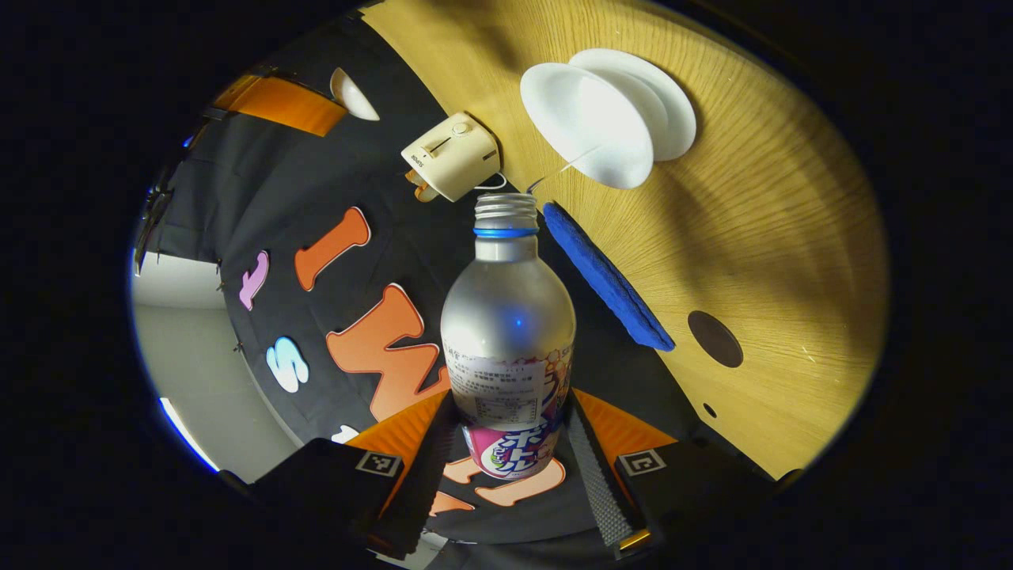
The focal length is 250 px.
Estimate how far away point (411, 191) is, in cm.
54.9
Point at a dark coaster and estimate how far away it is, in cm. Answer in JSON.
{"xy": [715, 338], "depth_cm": 21.0}
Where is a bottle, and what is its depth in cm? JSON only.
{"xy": [508, 332], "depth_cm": 9.1}
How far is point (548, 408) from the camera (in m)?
0.107
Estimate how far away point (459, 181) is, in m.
0.419
